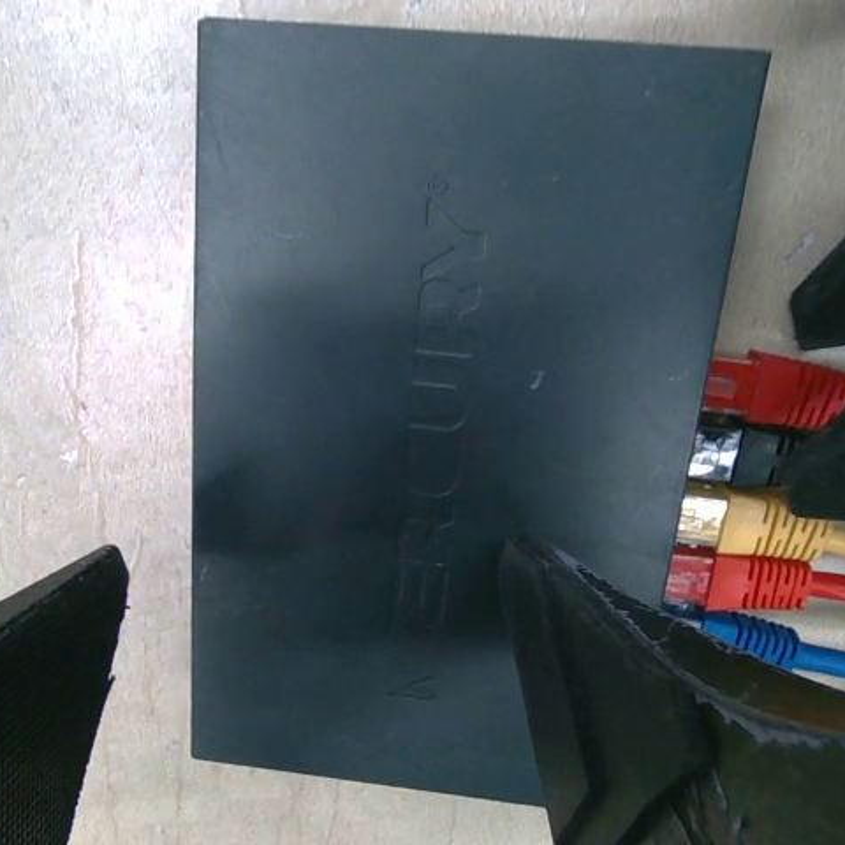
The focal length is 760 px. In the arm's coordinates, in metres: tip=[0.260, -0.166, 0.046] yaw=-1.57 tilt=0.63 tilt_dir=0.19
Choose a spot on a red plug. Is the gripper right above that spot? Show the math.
Red plug: at (782, 391)
Where the gripper would land: (335, 534)
Error right in the picture: about 0.088 m
Error up in the picture: about 0.033 m
Picture right, in the arm's axes = (cos(yaw), sin(yaw)) = (cos(-1.57), sin(-1.57)) = (0.001, -1.000)
Picture up, in the arm's axes = (-sin(yaw), cos(yaw)) = (1.000, 0.001)
Move = error right * picture right + error up * picture up = 0.088 * (0.001, -1.000) + 0.033 * (1.000, 0.001) = (0.033, -0.088) m
Goal = tip + move = (0.260, -0.166) + (0.033, -0.088) = (0.293, -0.254) m
Distance to move = sqrt(0.033^2 + (-0.088)^2) = 0.094 m
Lined up (within 0.02 m)? 0.094 >= 0.02, so no
